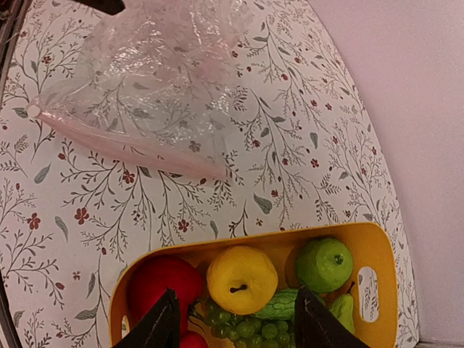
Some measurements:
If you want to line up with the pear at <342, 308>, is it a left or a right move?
Right.
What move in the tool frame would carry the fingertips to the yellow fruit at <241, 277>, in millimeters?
8 mm right / 98 mm down / 96 mm forward.
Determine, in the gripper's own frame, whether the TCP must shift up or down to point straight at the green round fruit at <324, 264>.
Down.
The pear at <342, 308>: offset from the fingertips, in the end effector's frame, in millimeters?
144 mm right / 190 mm down / 105 mm forward.
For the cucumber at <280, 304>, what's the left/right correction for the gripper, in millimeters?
54 mm right.
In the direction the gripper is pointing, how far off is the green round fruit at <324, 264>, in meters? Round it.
0.13 m.
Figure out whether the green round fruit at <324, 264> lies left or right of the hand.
Right.
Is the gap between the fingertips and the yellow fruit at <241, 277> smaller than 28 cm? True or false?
True.
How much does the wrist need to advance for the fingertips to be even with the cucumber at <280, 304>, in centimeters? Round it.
10 cm.
